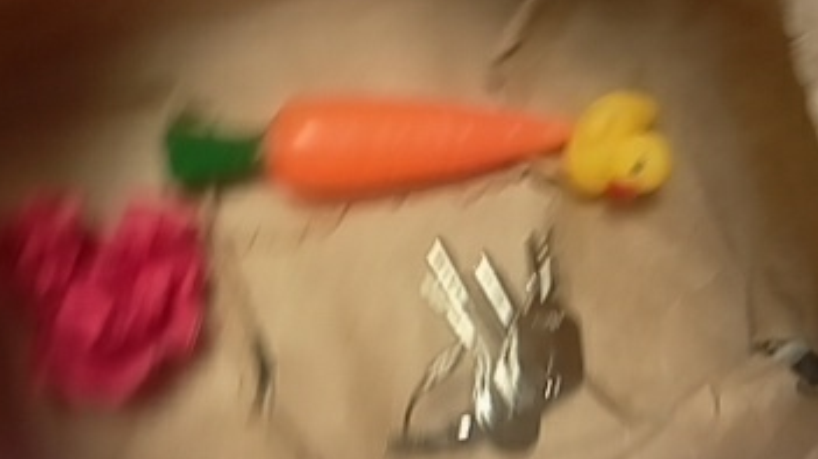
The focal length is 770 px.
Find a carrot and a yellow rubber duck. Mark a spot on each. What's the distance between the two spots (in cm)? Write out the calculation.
Carrot: at (329, 145), depth: about 22.4 cm
Yellow rubber duck: at (618, 157), depth: about 22.5 cm
Gap in the image plane: about 8.5 cm
Depth gap = 22.5 - 22.4 = 0.1 cm
Total distance = sqrt(gap in the image plane^2 + depth gap^2) = sqrt(8.5^2 + 0.1^2) = 8.5 cm
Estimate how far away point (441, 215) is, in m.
0.246
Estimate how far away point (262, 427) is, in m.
0.232
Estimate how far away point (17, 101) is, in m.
0.238
